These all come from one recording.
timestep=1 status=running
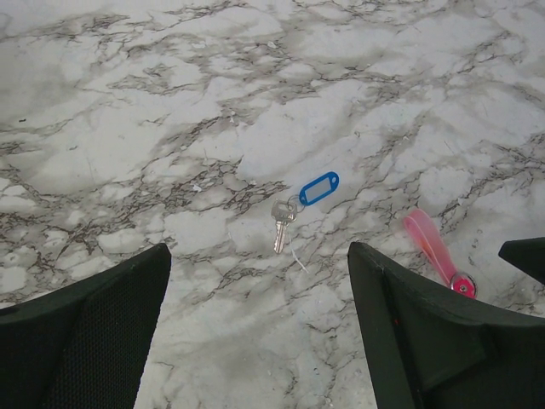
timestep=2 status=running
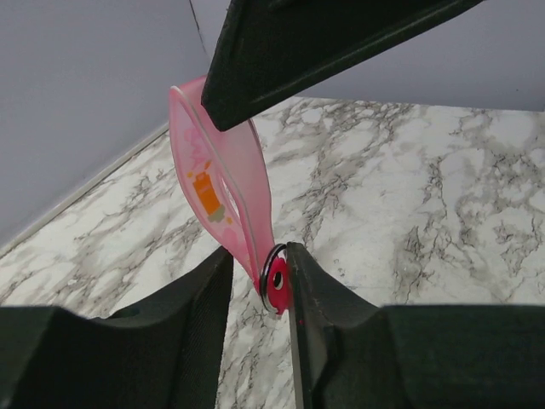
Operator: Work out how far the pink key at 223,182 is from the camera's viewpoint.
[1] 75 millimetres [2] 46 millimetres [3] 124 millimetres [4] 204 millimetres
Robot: 3
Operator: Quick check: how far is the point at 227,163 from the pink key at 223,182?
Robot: 14 millimetres
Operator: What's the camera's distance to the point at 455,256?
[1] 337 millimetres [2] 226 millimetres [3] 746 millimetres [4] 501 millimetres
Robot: 1
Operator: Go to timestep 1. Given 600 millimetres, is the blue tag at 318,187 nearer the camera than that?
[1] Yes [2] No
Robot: 1
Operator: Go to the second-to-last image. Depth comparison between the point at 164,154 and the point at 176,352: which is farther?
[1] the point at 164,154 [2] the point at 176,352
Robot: 1
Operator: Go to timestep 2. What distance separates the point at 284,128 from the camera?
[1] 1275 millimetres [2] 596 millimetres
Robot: 2
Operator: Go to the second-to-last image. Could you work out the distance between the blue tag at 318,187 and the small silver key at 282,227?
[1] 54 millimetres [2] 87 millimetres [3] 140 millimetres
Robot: 1
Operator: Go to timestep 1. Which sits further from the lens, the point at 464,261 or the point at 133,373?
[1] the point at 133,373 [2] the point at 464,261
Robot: 2
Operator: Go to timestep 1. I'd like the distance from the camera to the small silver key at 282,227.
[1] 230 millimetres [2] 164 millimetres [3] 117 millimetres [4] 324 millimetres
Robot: 4
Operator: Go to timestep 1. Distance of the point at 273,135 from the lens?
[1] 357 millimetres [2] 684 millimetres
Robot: 1
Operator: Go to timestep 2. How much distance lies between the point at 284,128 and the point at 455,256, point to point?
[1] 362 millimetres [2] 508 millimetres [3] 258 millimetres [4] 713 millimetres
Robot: 1
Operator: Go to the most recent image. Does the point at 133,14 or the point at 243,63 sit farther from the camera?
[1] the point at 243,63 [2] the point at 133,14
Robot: 2
